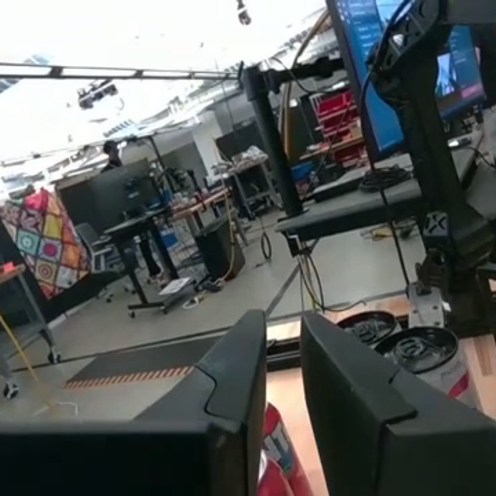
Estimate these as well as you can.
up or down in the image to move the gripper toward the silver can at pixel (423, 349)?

down

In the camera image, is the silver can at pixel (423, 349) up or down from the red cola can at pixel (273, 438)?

up

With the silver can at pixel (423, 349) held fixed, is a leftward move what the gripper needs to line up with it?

nope

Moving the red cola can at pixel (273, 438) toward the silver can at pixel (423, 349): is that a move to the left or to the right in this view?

right

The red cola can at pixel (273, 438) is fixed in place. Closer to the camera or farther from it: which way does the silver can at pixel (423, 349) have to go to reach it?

farther

